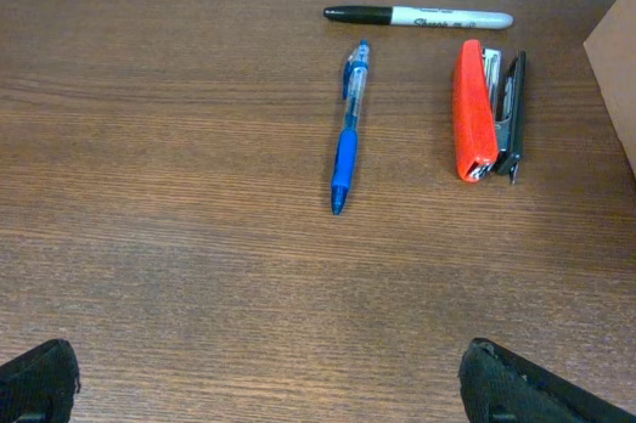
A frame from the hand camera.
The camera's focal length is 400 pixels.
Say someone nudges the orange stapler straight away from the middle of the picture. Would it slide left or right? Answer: right
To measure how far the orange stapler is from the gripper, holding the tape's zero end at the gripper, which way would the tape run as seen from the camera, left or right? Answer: right
